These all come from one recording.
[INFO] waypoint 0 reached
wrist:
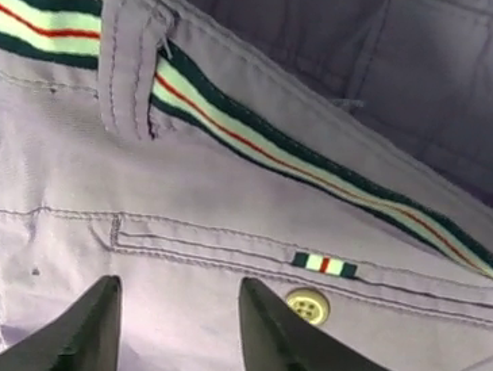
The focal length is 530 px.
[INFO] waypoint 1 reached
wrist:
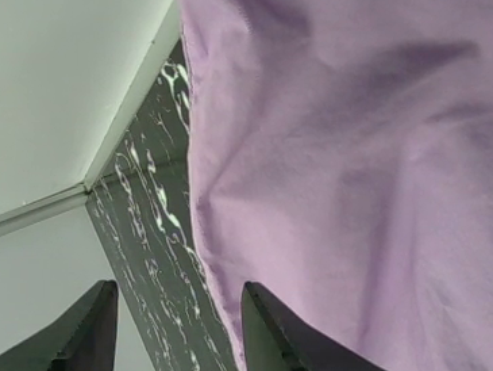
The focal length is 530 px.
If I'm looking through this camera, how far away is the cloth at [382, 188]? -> 7.5 in
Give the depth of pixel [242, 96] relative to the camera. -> 7.0 in
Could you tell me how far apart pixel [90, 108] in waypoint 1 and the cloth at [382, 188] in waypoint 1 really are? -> 16.1 in
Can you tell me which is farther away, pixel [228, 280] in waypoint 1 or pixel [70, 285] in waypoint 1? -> Pixel [70, 285] in waypoint 1
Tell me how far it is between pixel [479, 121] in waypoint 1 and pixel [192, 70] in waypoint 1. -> 3.7 in
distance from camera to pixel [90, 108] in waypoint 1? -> 21.0 in
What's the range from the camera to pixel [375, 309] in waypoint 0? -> 6.5 in
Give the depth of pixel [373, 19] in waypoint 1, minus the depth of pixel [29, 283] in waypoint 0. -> -1.0 in
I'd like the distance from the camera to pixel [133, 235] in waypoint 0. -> 6.5 in
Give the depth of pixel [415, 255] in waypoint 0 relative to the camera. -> 6.2 in
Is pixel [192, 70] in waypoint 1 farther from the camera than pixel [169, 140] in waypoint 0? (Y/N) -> Y
